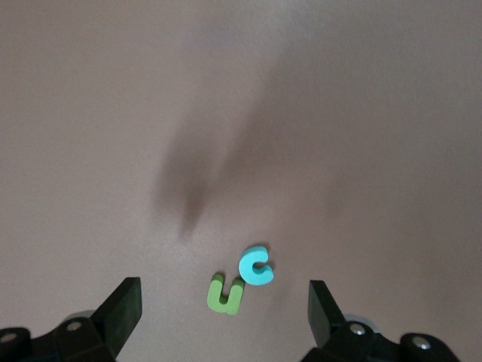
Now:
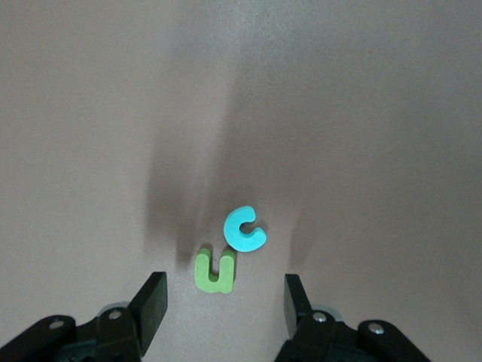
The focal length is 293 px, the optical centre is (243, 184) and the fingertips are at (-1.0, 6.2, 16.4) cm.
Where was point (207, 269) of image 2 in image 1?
[219, 293]
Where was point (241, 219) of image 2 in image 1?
[255, 258]
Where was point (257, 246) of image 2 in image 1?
[265, 282]
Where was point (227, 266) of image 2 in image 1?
[236, 294]
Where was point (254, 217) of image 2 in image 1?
[266, 258]
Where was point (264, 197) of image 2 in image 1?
[277, 241]
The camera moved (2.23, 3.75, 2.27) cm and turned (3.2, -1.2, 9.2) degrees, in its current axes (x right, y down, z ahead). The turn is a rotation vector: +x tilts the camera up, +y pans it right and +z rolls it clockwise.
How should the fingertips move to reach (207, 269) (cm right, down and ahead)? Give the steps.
Match in image 1: (219, 293)
Lens distortion: small
With the camera's turn undone = (219, 293) rotated by (-3.2, 1.2, -9.2) degrees = (244, 314)
Disparity in y = 314 − 269 = 45 px
Pixels from centre = 314 − 184 = 130 px
Depth = (focal length × move down − pixels from centre × move ahead) ÷ disparity = (293 × 3.75 − 130 × 2.27) ÷ 45 = (1098.75 − 295.1) ÷ 45 = 803.65 ÷ 45 = 17.9 cm
Right of the camera = (x − centre x) × depth ÷ focal length = (207 − 243) × 17.9 ÷ 293 = -2.2 cm
Down from the camera = (y − centre y) × depth ÷ focal length = (269 − 184) × 17.9 ÷ 293 = 5.2 cm
Offset = (right, down, depth) − fingertips = (-2.2, 5.2, 17.9) − (-1.0, 6.2, 16.4) = (-1.2, -1.0, 1.5) cm
If I closed now, would that point be between the fingertips? no
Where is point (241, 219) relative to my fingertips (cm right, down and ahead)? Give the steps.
Match in image 1: (255, 258)
Lens distortion: small
With the camera's turn undone = (255, 258) rotated by (-3.2, 1.2, -9.2) degrees = (275, 272)
Disparity in y = 272 − 219 = 53 px
Pixels from centre = 272 − 184 = 88 px
Depth = (focal length × move down − pixels from centre × move ahead) ÷ disparity = (293 × 3.75 − 88 × 2.27) ÷ 53 = (1098.75 − 199.76) ÷ 53 = 898.99 ÷ 53 = 17.0 cm
Right of the camera = (x − centre x) × depth ÷ focal length = (241 − 243) × 17.0 ÷ 293 = -0.1 cm
Down from the camera = (y − centre y) × depth ÷ focal length = (219 − 184) × 17.0 ÷ 293 = 2.0 cm
Offset = (right, down, depth) − fingertips = (-0.1, 2.0, 17.0) − (-1.0, 6.2, 16.4) = (0.9, -4.2, 0.6) cm
If I closed now, would that point be between the fingertips? no
